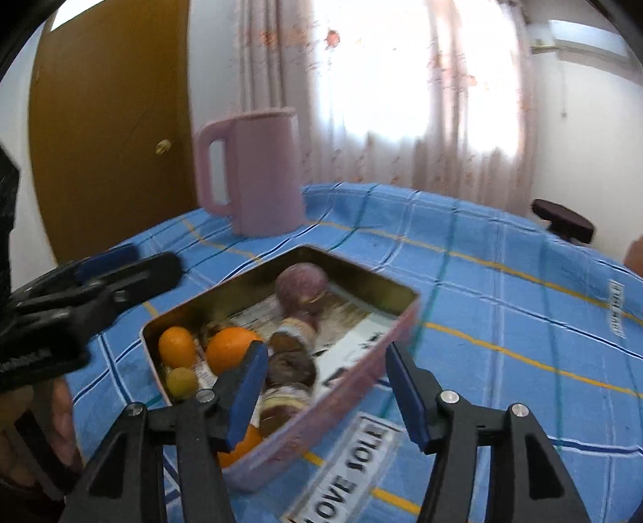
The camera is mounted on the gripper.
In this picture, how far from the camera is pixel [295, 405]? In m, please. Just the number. 0.127
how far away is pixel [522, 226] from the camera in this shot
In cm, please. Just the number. 30.2
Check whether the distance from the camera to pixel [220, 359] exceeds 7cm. yes
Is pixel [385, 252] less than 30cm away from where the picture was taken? no
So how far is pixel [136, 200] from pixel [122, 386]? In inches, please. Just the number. 36.9
